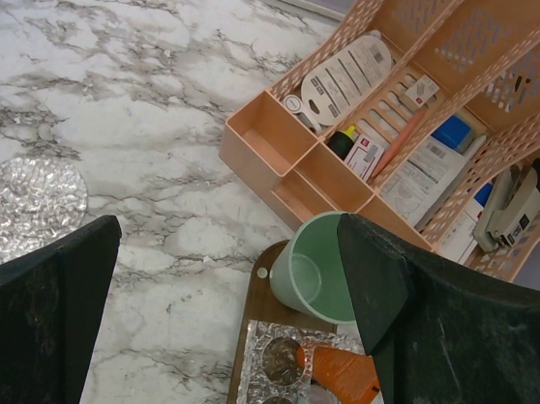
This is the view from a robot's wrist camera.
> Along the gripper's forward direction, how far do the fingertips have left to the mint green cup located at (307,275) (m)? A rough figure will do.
0.10 metres
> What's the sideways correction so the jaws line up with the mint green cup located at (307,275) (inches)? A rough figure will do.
right by 3 inches
